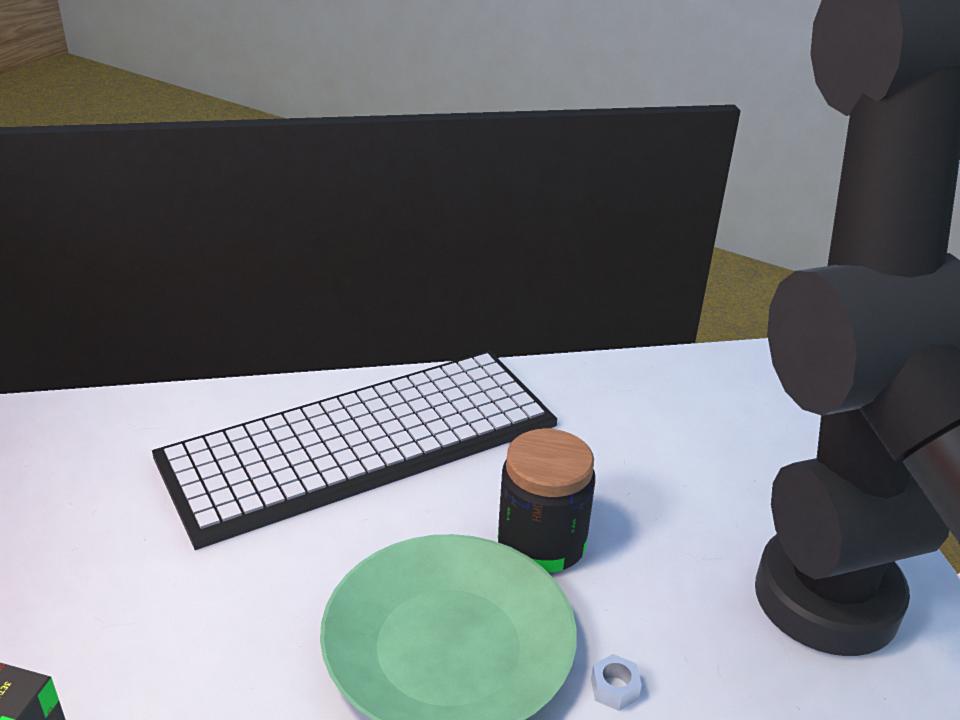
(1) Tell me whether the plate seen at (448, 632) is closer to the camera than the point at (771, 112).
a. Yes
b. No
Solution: a. Yes
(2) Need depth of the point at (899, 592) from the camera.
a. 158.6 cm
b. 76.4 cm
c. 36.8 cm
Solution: b. 76.4 cm
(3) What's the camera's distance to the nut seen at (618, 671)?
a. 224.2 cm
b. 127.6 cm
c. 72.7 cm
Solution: c. 72.7 cm
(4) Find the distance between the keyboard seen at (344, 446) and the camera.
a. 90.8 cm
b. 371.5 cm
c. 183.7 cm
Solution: a. 90.8 cm
